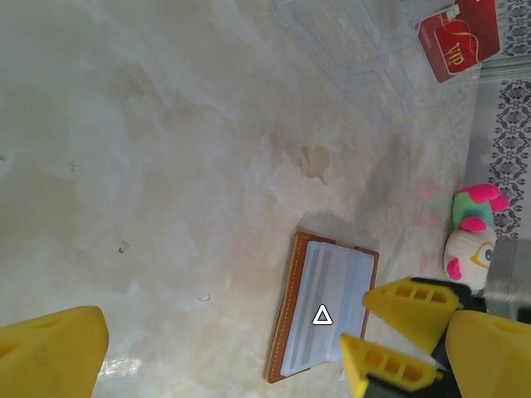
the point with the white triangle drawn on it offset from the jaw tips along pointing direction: 13.0 centimetres
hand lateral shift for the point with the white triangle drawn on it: Right 3.6 centimetres
